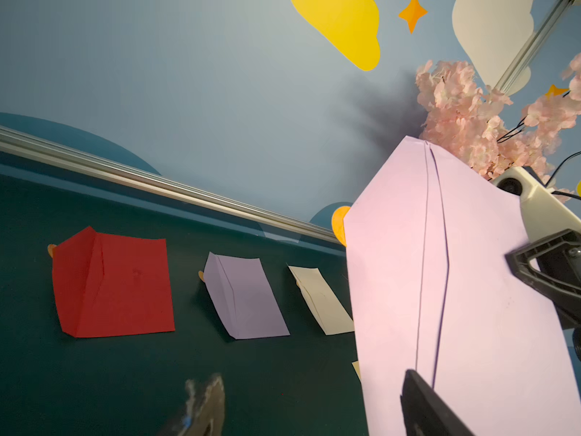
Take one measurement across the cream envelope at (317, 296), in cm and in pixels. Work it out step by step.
True span ≈ 19.0 cm
Edges: (299, 267), (342, 333)
Apparent span = sqrt((342 - 299)^2 + (333 - 267)^2) = 79 px
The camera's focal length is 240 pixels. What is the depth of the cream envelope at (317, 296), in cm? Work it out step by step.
Depth = focal length * true span / apparent span = 240 * 19.0 / 79 = 57.7 cm
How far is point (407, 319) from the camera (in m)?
0.157
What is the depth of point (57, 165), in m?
0.421
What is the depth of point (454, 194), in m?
0.209
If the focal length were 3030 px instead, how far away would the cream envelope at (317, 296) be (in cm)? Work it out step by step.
Depth = focal length * true span / apparent span = 3030 * 19.0 / 79 = 728.7 cm
